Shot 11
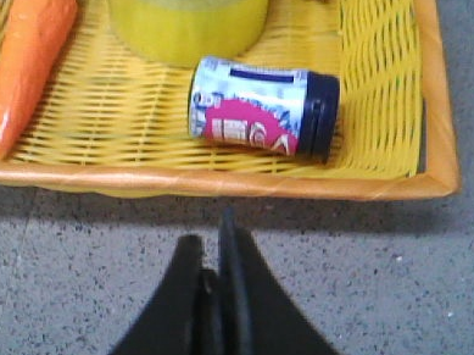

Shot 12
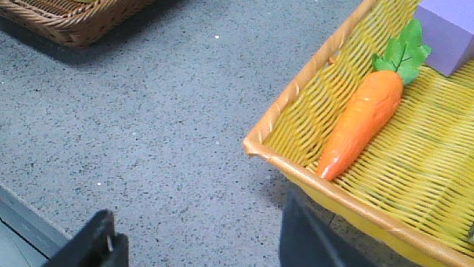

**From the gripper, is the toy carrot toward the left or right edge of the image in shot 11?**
left

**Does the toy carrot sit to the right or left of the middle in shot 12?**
right

